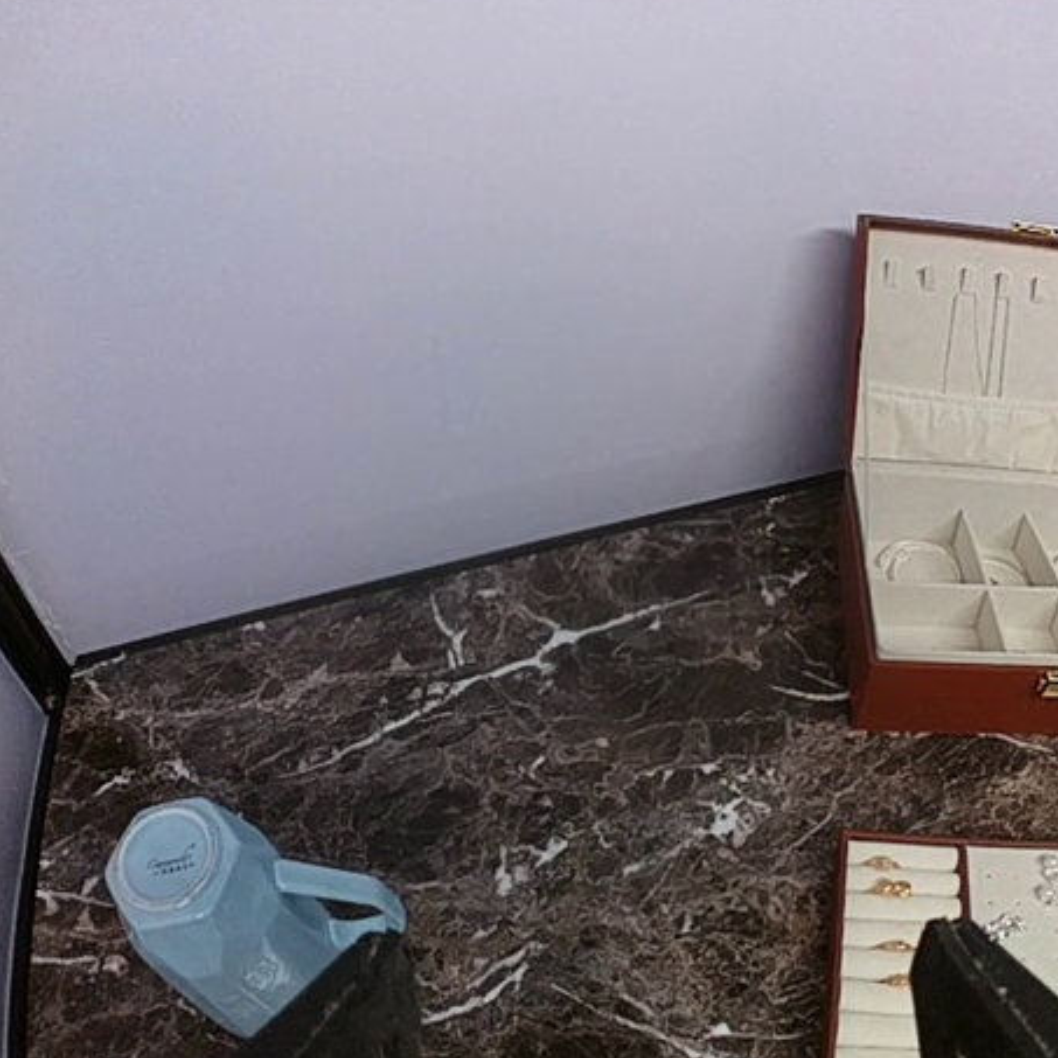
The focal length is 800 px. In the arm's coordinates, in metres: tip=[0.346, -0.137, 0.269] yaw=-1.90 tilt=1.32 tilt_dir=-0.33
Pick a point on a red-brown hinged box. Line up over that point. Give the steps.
Red-brown hinged box: pixel (1021, 596)
Spot straight below the gripper: below the image
Offset right in the image ≈ 0.226 m
Offset up in the image ≈ 0.307 m
Image right, in the arm's axes = (cos(yaw), sin(yaw)) = (cos(-1.90), sin(-1.90)) = (-0.323, -0.946)
Image up, in the arm's axes = (-sin(yaw), cos(yaw)) = (0.946, -0.323)
Move = offset right × image right + offset up × image up = 0.226 × (-0.323, -0.946) + 0.307 × (0.946, -0.323) = (0.217, -0.313) m
New position = tip + move = (0.346, -0.137) + (0.217, -0.313) = (0.563, -0.450) m
Length of the move = √(0.217² + (-0.313)²) = 0.381 m
Lined up to begin with (within 0.02 m)? 0.381 ≥ 0.02, so no
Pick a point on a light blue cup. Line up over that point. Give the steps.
Light blue cup: pixel (227, 916)
Spot straight below the gripper: below the image
Offset right in the image ≈ -0.163 m
Offset up in the image ≈ 0.071 m
Image right, in the arm's axes = (cos(yaw), sin(yaw)) = (cos(-1.90), sin(-1.90)) = (-0.323, -0.946)
Image up, in the arm's axes = (-sin(yaw), cos(yaw)) = (0.946, -0.323)
Move = offset right × image right + offset up × image up = -0.163 × (-0.323, -0.946) + 0.071 × (0.946, -0.323) = (0.120, 0.131) m
New position = tip + move = (0.346, -0.137) + (0.120, 0.131) = (0.466, -0.006) m
Length of the move = √(0.120² + 0.131²) = 0.178 m
Lined up to begin with (within 0.02 m)? 0.178 ≥ 0.02, so no
